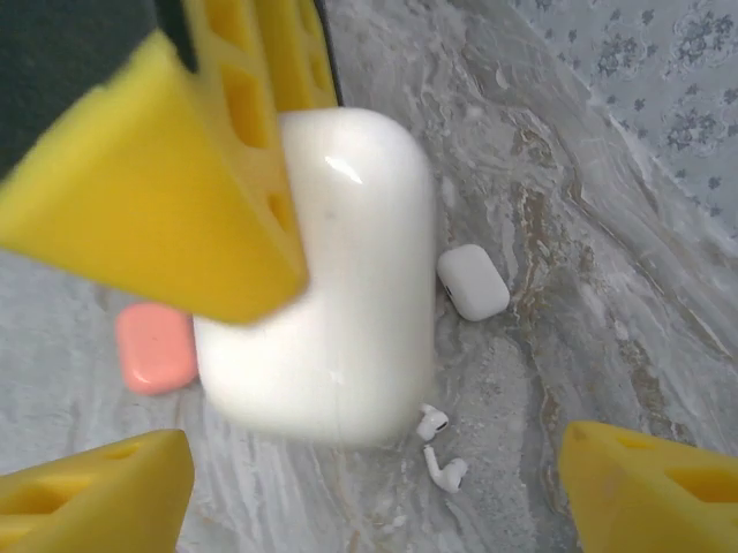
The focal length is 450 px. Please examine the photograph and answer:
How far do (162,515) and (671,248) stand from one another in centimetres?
48.6

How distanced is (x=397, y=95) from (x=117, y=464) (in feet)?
1.390

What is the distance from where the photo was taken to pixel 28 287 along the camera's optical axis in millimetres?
285

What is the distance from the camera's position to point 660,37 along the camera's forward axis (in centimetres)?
45.5

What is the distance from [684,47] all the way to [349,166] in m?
0.525

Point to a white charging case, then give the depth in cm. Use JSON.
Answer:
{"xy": [358, 288], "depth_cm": 8.0}

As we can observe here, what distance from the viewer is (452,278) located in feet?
1.120

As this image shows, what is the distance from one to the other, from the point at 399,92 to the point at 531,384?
11.63 inches

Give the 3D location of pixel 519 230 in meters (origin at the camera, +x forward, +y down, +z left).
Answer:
(0.397, -0.040, -0.131)

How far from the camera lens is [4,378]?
0.854 ft

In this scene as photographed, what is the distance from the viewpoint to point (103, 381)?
0.271 meters

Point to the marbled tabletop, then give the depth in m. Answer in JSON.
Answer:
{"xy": [577, 232], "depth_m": 0.413}

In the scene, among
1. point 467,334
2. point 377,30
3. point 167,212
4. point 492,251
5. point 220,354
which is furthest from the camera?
point 377,30

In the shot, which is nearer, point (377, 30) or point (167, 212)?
point (167, 212)

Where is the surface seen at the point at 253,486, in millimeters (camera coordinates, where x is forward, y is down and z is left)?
(266, 125, 70)

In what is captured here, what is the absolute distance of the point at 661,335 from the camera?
1.255 feet

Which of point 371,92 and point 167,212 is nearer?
point 167,212

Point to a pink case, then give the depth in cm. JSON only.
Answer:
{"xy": [155, 348], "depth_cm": 26.8}

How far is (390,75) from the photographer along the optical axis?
0.448 m

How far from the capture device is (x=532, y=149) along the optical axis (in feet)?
1.471
